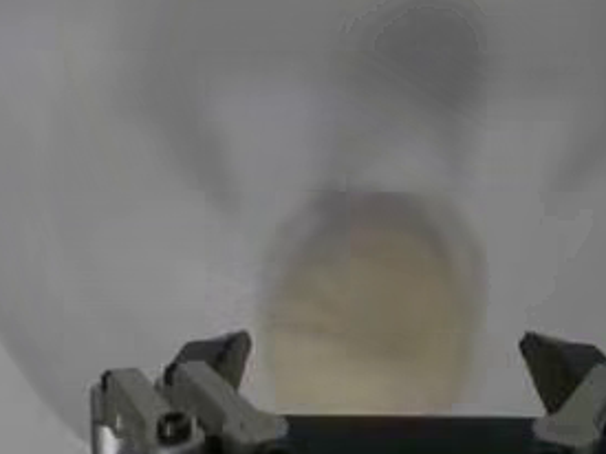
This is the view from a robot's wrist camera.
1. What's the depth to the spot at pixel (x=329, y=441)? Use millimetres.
About 162 mm
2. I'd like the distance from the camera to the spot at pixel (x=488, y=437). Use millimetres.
About 163 mm
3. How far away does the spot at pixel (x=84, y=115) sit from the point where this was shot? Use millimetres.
About 283 mm
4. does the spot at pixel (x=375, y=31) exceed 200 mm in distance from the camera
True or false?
True
